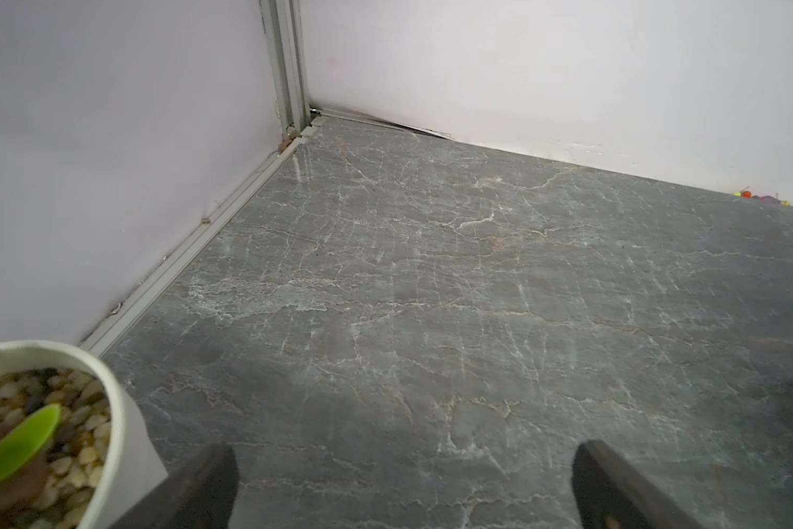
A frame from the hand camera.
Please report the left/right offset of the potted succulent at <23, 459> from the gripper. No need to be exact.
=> 4 inches to the left
